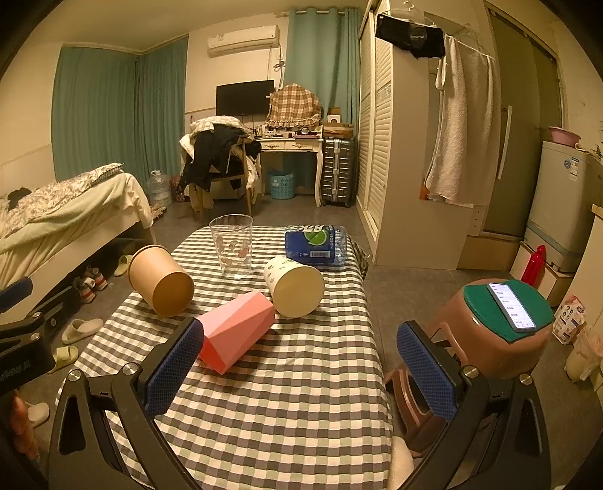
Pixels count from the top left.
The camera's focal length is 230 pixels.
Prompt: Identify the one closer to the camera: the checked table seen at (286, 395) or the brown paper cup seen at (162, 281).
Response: checked table

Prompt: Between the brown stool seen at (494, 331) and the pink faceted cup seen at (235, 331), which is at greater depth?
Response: brown stool

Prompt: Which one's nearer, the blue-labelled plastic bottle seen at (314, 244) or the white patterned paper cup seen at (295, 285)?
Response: white patterned paper cup

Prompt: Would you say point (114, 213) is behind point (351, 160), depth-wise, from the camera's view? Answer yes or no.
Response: no

